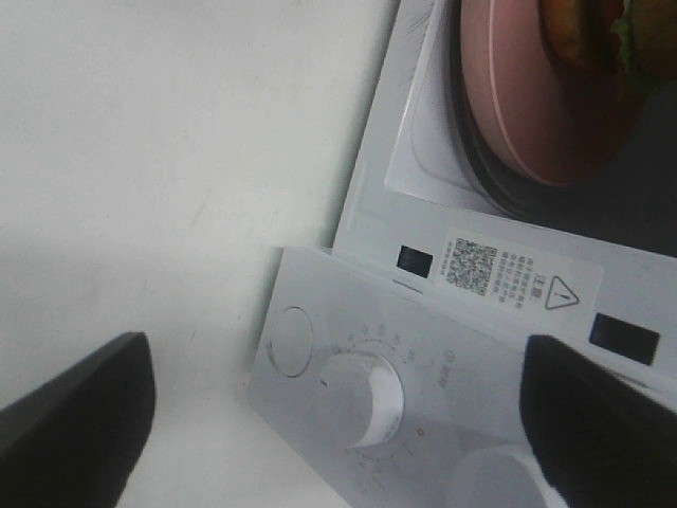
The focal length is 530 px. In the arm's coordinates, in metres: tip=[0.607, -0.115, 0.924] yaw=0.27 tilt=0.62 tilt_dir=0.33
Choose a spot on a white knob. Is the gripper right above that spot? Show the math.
White knob: at (366, 397)
Spot straight below the gripper: (121, 202)
Gap right in the picture: about 0.054 m
Gap up in the picture: about -0.062 m
Picture right, in the arm's axes = (cos(yaw), sin(yaw)) = (cos(0.27), sin(0.27)) = (0.964, 0.267)
Picture up, in the arm's axes = (-sin(yaw), cos(yaw)) = (-0.267, 0.964)
Move = gap right * picture right + gap up * picture up = 0.054 * (0.964, 0.267) + (-0.062) * (-0.267, 0.964) = (0.069, -0.045) m
Target = tip + move = (0.607, -0.115) + (0.069, -0.045) = (0.676, -0.160) m
Length of the move = sqrt(0.069^2 + (-0.045)^2) = 0.082 m
Lined up (within 0.02 m)? 0.082 >= 0.02, so no
